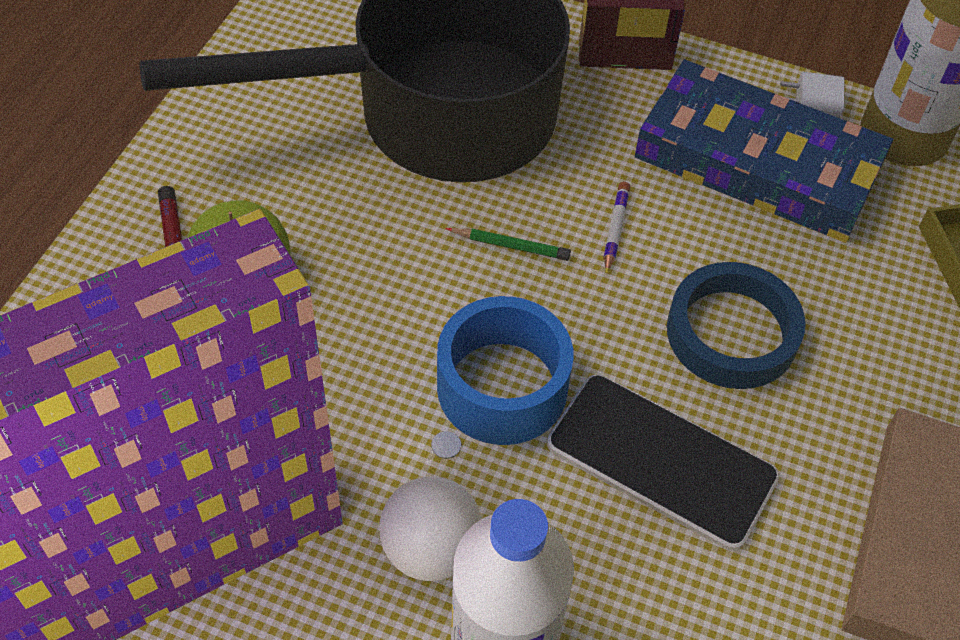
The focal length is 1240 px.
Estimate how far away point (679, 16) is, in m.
1.040
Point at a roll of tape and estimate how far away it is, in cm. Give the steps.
Position in the image: (752, 288)
Opposite edges: (671, 304), (799, 346)
Size in the image = √((799 − 671)² + (346 − 304)²) = 135 px
Actual size ≈ 9.7 cm
Depth = focal length × actual size ÷ size in the image = 1240 × 9.7 ÷ 135 = 89.1 cm
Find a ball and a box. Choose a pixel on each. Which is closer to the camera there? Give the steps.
Ball: at (427, 526), depth ≈ 76.6 cm
Box: at (630, 33), depth ≈ 105.7 cm
Depths: 76.6 < 105.7
Closer: ball
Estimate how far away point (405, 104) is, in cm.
95.0
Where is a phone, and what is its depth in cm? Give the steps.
Position in the image: (664, 461)
Opposite edges: (567, 407), (760, 512)
Size in the image = √((760 − 567)² + (512 − 407)²) = 220 px
Actual size ≈ 15.1 cm
Depth = focal length × actual size ÷ size in the image = 1240 × 15.1 ÷ 220 = 85.1 cm
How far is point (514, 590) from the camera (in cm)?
66.2
